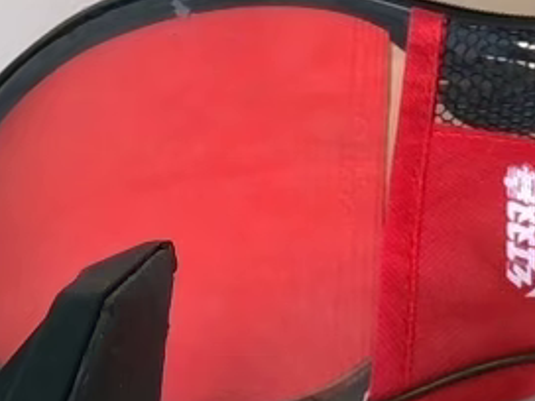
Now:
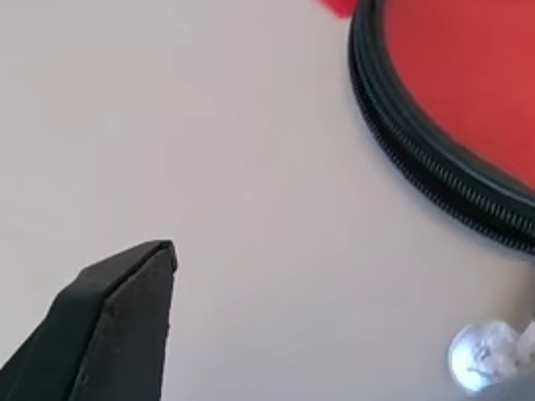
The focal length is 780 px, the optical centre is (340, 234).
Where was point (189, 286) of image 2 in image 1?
out of view
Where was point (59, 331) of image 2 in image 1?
on the gripper
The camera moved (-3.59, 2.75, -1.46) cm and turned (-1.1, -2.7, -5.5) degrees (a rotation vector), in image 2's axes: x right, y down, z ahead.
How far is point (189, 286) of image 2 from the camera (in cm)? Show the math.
In image 1: out of view, so can't triangulate
Estimated depth ~ 23.8 cm
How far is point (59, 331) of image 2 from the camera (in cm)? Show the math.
In image 1: it moves with the camera, so can't triangulate
Estimated depth ~ 9.2 cm
